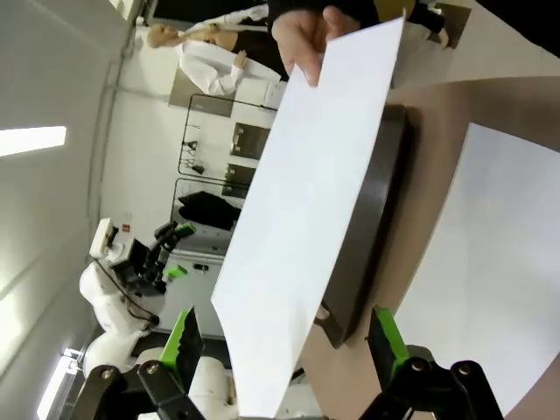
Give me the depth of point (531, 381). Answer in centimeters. 17.7 cm.
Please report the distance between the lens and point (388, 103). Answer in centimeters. 48.1 cm.
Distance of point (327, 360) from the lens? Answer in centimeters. 55.8 cm.
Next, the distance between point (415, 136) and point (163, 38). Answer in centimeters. 186.3 cm.
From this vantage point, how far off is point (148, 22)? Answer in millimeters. 3292 mm.
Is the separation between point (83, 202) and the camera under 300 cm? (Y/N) N.
